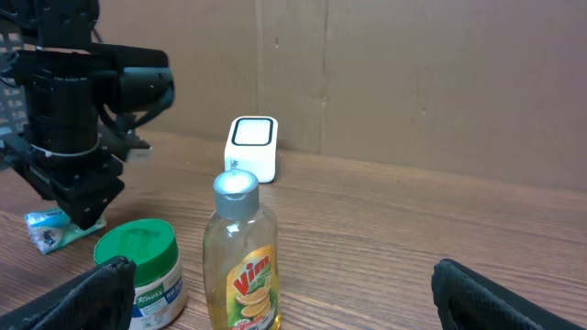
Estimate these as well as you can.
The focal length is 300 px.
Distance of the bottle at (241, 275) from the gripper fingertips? 13.8 cm
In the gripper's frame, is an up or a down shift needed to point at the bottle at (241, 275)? down
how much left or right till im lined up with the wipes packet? left 29.3 cm
